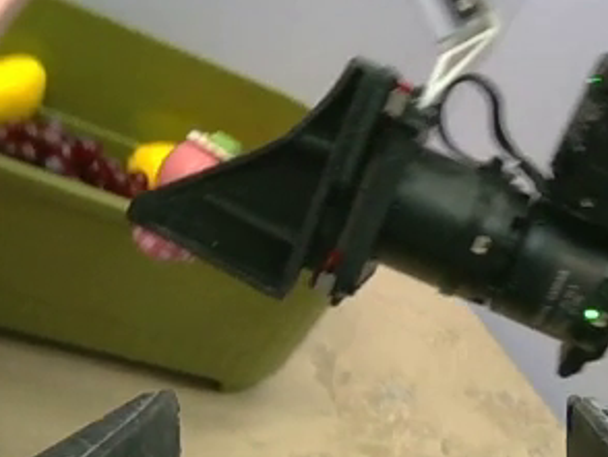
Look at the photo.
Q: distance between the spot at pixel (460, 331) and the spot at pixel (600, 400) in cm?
18.5
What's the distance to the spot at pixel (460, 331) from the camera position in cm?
94.8
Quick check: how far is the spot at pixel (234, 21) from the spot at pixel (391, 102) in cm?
58.8
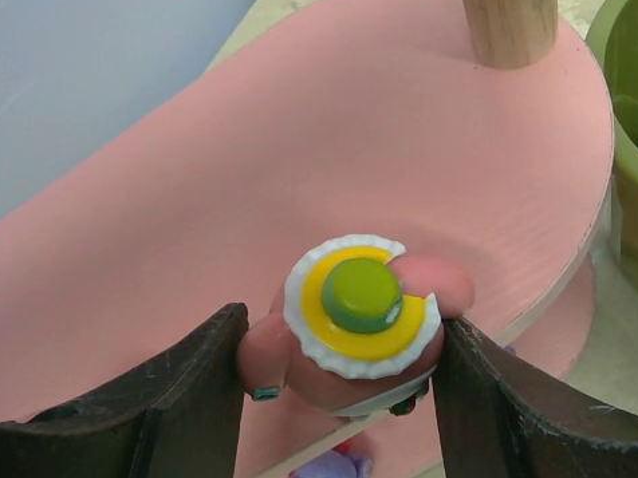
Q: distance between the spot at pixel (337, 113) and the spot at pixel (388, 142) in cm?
2.8
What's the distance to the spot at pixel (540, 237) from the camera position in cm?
15.6
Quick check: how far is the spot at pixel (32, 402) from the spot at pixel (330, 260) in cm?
16.2
